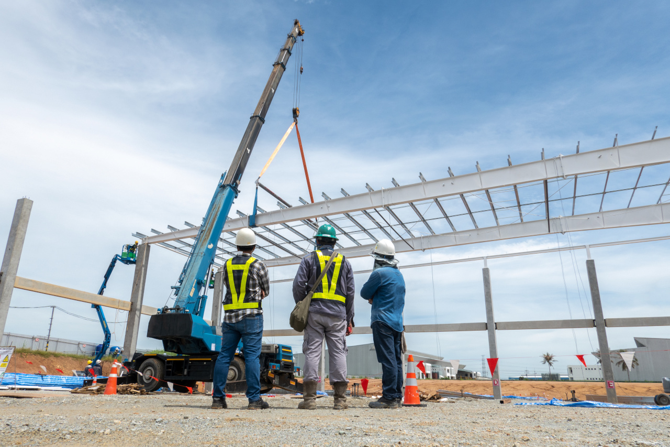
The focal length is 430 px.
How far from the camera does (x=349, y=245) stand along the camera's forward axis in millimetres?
16906

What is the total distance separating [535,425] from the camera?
2955 mm

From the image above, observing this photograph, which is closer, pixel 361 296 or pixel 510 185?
pixel 361 296

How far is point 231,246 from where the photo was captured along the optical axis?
17047 mm

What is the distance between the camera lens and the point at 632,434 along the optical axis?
100 inches

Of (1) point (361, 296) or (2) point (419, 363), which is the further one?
(2) point (419, 363)

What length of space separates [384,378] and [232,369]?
5.46 metres

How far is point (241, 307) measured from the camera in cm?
451

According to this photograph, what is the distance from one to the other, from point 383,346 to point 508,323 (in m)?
7.78

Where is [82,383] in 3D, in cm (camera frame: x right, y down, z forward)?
(-722, 459, 1229)

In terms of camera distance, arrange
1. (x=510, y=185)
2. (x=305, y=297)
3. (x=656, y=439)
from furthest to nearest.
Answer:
(x=510, y=185)
(x=305, y=297)
(x=656, y=439)

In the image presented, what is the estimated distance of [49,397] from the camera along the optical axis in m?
5.28

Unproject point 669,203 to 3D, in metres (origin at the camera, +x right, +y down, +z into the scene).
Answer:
(9.54, -0.58, 12.23)

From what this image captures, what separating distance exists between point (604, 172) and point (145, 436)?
449 inches

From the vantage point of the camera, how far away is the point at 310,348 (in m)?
4.41

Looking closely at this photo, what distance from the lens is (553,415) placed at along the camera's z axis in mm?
3922

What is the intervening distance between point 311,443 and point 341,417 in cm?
122

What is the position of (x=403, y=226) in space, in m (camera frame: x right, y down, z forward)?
(2.32, 0.11, 14.48)

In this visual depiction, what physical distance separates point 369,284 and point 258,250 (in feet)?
45.6

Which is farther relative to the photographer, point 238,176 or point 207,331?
point 238,176

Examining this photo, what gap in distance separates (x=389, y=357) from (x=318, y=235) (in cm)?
158

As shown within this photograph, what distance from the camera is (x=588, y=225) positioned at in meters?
13.1

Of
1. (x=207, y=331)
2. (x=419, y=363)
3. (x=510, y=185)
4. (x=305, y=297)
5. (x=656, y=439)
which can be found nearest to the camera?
(x=656, y=439)
